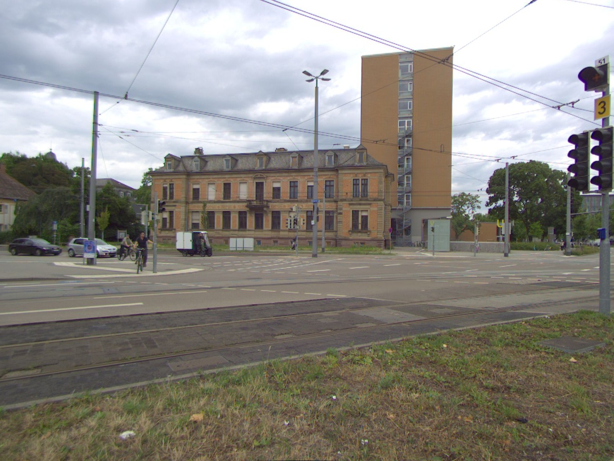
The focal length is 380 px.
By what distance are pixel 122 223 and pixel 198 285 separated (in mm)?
61971

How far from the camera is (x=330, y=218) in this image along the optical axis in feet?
194

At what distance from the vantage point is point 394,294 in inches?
391

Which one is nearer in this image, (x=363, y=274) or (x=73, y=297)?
(x=73, y=297)

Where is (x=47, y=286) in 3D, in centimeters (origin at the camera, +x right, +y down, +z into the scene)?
(-752, 154, 1083)

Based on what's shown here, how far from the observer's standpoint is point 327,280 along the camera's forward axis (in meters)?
13.0

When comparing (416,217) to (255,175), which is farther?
(416,217)

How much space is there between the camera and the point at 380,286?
11.8 m

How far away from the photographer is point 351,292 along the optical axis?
9.98 m

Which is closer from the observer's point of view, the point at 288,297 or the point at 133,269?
the point at 288,297

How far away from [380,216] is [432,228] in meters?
7.49

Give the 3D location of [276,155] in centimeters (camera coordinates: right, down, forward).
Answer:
(-462, -1091, 5711)

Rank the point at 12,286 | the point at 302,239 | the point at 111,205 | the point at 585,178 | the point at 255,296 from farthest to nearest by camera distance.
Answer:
the point at 111,205 > the point at 302,239 > the point at 12,286 > the point at 255,296 > the point at 585,178

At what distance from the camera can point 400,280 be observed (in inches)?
537

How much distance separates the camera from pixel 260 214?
61.8m

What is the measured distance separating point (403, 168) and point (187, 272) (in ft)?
213

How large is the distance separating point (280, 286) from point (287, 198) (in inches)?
1704

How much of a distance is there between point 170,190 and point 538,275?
5287 cm

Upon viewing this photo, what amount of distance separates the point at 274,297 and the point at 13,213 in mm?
74094

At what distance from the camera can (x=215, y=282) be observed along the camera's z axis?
39.6 ft

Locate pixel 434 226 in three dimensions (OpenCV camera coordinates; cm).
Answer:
(1731, -55, 5145)

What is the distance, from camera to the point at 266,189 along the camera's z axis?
5501 centimetres

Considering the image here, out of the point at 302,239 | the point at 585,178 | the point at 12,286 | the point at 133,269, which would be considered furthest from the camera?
the point at 302,239
